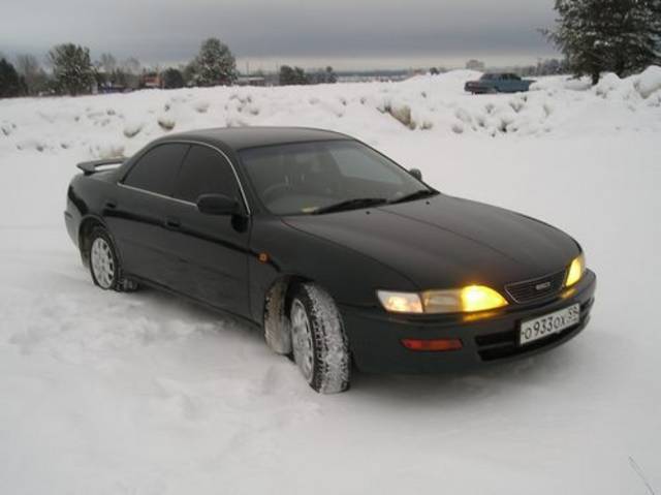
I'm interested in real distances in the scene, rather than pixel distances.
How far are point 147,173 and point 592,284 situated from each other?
3.28m

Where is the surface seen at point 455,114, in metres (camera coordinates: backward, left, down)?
(-13.63, -2.59, -2.75)

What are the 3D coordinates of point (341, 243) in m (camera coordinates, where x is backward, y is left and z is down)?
(-3.47, -0.06, -0.02)

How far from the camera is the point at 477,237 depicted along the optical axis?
3.66 metres

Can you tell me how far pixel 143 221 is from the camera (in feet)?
16.0

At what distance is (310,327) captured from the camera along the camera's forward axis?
3467mm

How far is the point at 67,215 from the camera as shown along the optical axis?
6.01 meters

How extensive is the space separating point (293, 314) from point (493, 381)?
1144 mm

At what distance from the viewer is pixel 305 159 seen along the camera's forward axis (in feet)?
14.6

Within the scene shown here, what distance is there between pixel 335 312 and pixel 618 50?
30855 mm

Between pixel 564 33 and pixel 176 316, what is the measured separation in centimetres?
3041

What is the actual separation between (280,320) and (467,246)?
1154 mm

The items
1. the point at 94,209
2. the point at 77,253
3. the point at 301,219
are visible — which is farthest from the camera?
the point at 77,253

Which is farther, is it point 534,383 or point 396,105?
point 396,105

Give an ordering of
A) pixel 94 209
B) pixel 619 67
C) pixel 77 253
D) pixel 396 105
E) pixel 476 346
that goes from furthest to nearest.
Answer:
1. pixel 619 67
2. pixel 396 105
3. pixel 77 253
4. pixel 94 209
5. pixel 476 346

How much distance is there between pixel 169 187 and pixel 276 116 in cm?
952

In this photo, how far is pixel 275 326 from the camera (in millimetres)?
3854

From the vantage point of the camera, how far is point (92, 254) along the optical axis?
220 inches

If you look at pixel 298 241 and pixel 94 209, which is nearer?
pixel 298 241

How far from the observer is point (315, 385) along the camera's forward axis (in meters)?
3.49

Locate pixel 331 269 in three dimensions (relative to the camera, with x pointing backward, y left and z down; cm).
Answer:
(-340, 0, 11)

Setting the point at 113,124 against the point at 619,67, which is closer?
the point at 113,124

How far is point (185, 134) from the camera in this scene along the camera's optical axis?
493 cm
